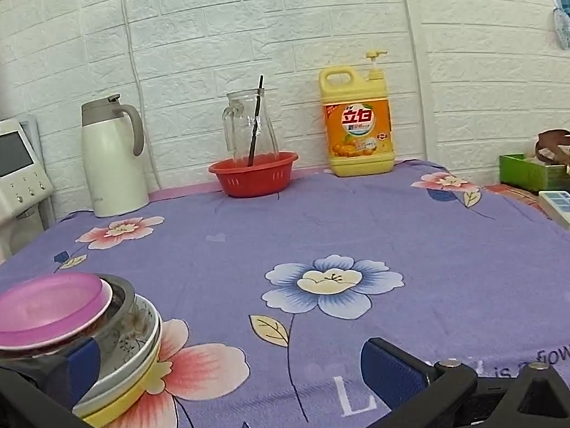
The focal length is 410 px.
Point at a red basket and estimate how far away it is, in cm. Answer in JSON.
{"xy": [267, 175], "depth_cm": 76.8}
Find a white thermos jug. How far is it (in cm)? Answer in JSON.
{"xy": [112, 133], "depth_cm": 81.5}
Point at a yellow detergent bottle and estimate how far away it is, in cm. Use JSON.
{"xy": [356, 103], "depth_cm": 77.8}
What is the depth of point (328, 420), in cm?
22.5
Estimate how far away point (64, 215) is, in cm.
100.9
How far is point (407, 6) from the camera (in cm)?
79.4
